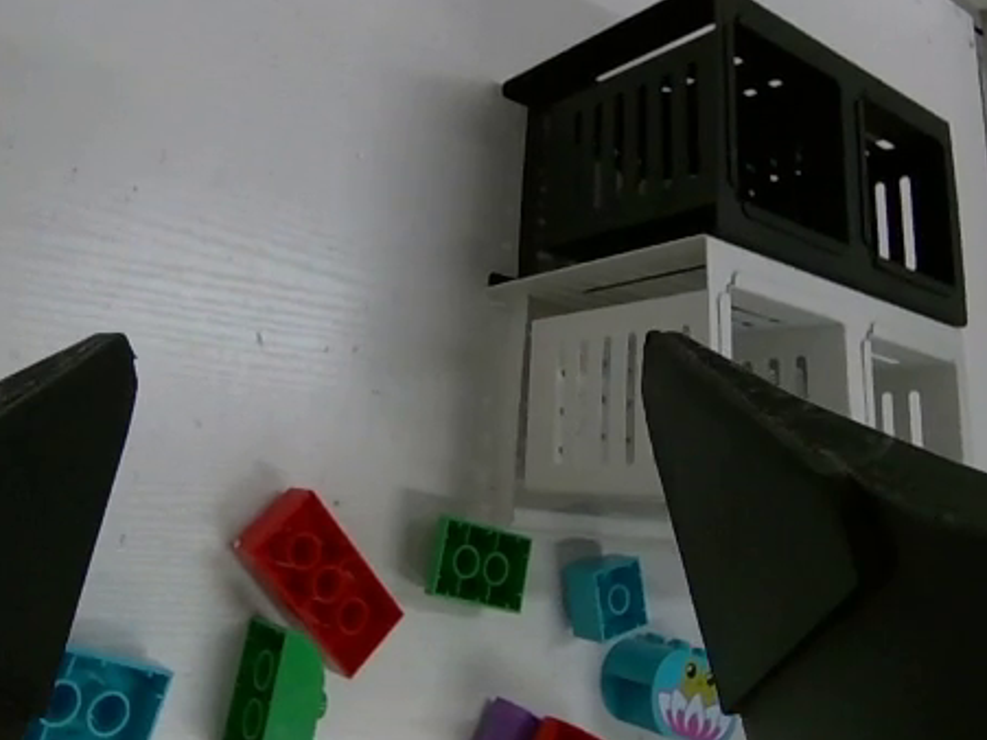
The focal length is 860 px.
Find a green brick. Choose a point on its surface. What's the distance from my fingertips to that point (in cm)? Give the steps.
Where the fingertips would meet: pixel (381, 351), depth ≈ 14.9 cm
Green brick: pixel (480, 561), depth ≈ 35.7 cm
Ahead = object depth - fingertip depth = 35.7 - 14.9 = 20.8 cm
Right of the fingertips ≈ 3.3 cm
Down from the fingertips ≈ 11.1 cm
Total distance = √(ahead² + right² + down²) = √(20.8² + 3.3² + 11.1²) = 23.8 cm
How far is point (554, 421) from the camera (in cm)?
36.1
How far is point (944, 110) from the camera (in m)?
0.733
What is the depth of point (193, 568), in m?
0.309
